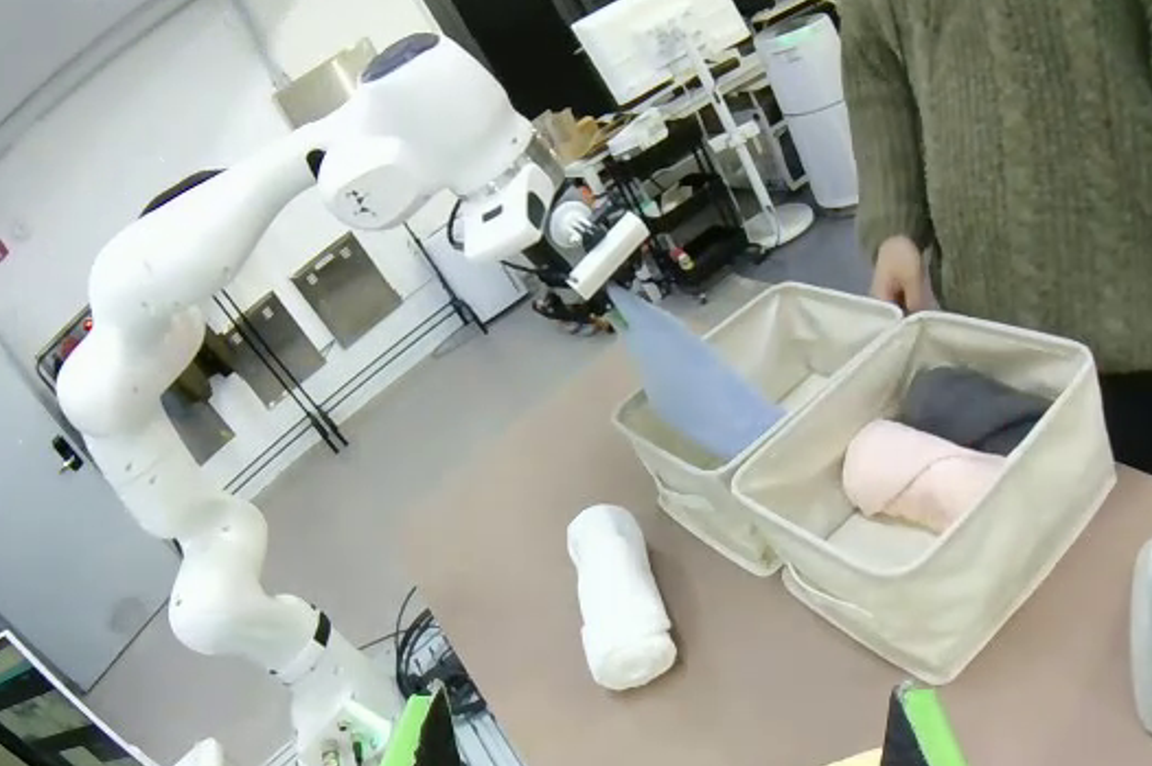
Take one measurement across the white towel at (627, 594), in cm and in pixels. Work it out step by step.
Real span ≈ 7.5 cm
Endpoints: (581, 604), (656, 588)
Apparent span = √((656 - 581)² + (604 - 588)²) = 77 px
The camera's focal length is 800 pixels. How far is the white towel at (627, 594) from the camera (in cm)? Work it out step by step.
Distance = focal length × real span / apparent span = 800 × 7.5 / 77 = 77.9 cm
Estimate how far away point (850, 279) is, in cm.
292.6
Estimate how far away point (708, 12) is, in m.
3.049
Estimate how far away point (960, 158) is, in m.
0.706
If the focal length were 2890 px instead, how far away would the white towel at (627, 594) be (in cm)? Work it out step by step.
Distance = focal length × real span / apparent span = 2890 × 7.5 / 77 = 281.5 cm
